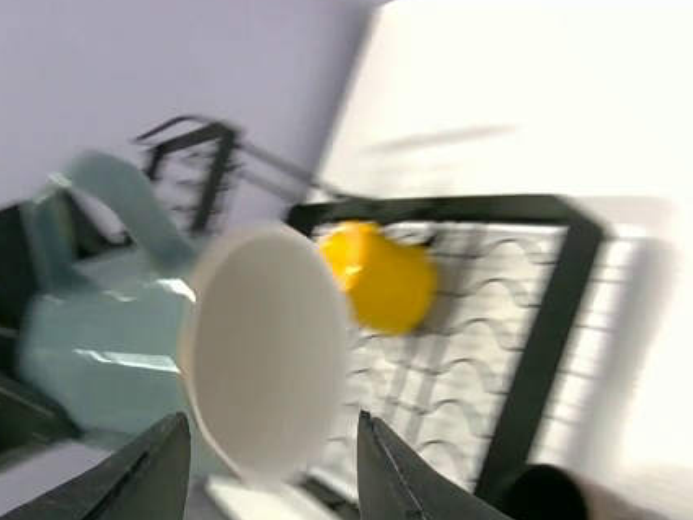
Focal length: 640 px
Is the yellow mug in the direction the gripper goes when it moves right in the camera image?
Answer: yes
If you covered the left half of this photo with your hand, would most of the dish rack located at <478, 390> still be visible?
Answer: yes
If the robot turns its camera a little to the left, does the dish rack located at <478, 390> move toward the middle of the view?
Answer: no
